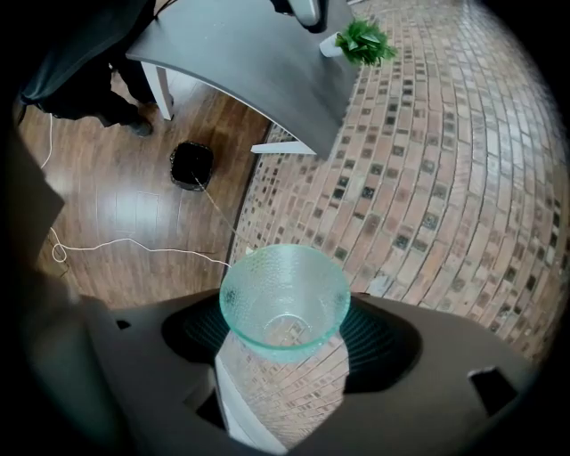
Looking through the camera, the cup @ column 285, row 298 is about 0.106 m away.
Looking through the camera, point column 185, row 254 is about 1.036 m away.
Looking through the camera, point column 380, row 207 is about 0.421 m away.
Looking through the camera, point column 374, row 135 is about 0.436 m away.
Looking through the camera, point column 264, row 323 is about 0.100 m away.
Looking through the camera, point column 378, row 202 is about 0.427 m away.
